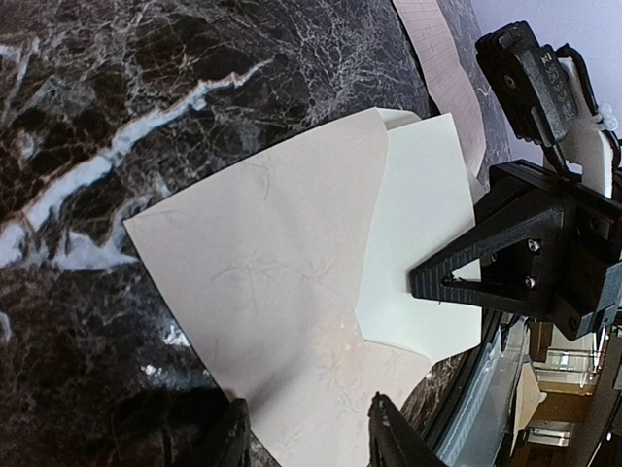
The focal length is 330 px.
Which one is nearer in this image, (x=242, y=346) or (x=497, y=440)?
(x=242, y=346)

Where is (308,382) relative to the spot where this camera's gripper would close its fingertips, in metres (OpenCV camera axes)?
(0.000, 0.001, 0.024)

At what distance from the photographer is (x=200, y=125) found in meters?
0.088

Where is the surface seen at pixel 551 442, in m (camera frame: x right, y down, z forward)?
(3.760, 3.132, 3.367)

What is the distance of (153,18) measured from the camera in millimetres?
75

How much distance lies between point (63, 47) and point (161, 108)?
32mm

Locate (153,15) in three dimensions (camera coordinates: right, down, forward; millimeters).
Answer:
(-43, -63, 75)

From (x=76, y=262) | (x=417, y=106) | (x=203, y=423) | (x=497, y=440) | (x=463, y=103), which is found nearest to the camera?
(x=76, y=262)

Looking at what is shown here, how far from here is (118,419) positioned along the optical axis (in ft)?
0.219

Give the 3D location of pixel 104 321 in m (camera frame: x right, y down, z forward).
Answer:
(-0.047, 0.020, 0.067)

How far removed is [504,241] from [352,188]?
0.246 ft

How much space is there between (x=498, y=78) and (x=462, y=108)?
0.509 ft

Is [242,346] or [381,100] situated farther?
[381,100]

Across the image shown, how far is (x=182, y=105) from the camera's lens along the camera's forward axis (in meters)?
0.084

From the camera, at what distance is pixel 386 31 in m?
0.175

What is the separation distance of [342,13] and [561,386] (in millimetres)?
6193

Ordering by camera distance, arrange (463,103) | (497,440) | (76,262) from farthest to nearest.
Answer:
(497,440) > (463,103) > (76,262)

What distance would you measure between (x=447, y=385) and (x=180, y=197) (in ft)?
0.823

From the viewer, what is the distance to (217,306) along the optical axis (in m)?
0.091

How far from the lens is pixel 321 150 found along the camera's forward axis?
0.123 m

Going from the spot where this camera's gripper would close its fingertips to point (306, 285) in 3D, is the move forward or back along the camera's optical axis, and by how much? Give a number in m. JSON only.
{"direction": "forward", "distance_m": 0.024}

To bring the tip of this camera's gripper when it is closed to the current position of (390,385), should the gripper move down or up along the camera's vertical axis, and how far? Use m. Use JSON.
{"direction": "down", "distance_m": 0.025}

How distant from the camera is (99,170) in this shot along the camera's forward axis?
0.068 m

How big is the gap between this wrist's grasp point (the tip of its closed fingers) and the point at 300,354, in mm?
24

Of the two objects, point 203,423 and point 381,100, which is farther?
point 381,100

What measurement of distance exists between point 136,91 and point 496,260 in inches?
7.38

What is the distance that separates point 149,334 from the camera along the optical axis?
76 millimetres
